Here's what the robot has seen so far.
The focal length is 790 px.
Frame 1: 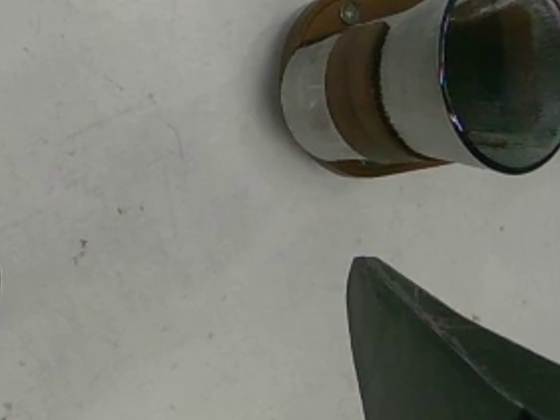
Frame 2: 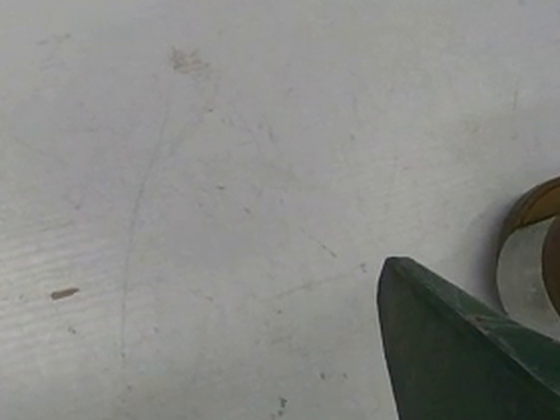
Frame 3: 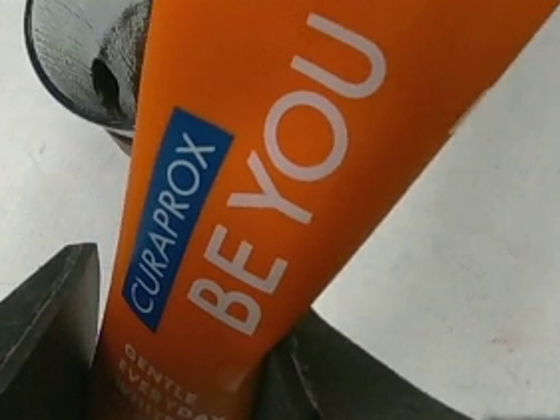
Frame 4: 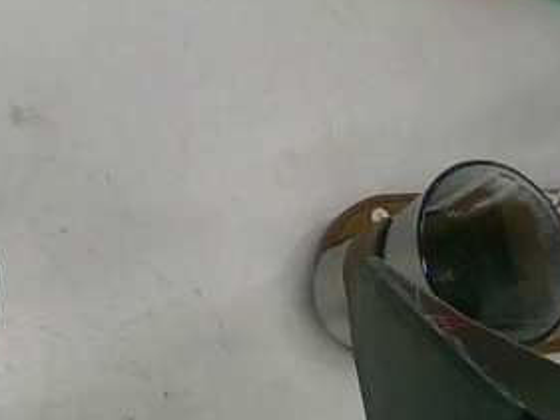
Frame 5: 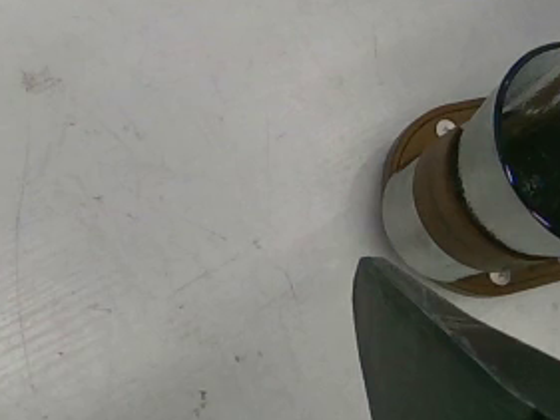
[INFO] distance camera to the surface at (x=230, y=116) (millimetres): 405
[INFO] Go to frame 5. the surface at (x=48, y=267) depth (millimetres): 358
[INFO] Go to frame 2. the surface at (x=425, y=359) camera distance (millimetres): 125
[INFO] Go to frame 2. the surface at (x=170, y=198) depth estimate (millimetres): 373
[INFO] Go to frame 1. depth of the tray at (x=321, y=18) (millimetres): 395
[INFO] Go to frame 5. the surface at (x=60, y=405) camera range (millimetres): 346
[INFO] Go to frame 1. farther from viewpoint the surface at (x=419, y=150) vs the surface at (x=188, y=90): surface at (x=188, y=90)
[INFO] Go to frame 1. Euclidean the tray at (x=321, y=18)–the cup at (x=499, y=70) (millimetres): 92
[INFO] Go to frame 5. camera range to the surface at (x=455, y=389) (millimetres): 96
